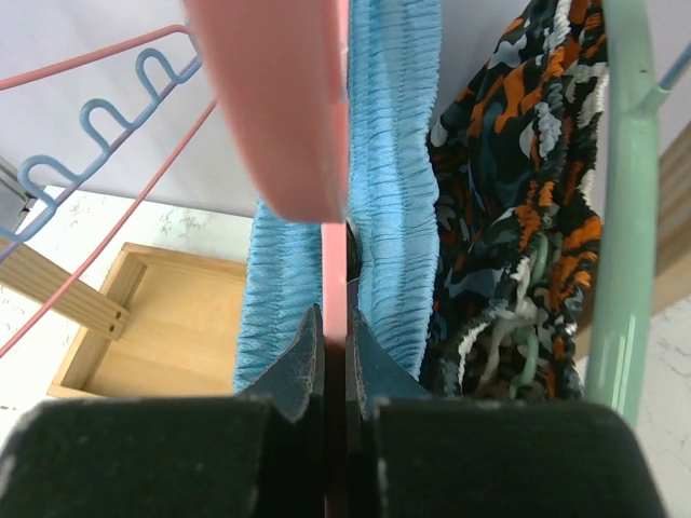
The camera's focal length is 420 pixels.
In three-dimensional space, how far apart are the surface at x=126, y=280 and the surface at x=57, y=128 (inches)? Leave out the unit. -> 10.0
In three-dimensional space, how far apart are the surface at x=476, y=390 and the surface at x=648, y=395 (inches)? Leave out the unit. -> 18.8
In three-dimensional space, how far apart are the surface at x=173, y=500 and the surface at x=419, y=503 (inches)? Leave out the unit. -> 0.7
Estimate depth: the surface at x=173, y=500. Give it in inches. Leave out the unit. -> 1.2
Quick one: depth of the surface at x=648, y=395 (inches)? Leave out the unit. -> 20.9
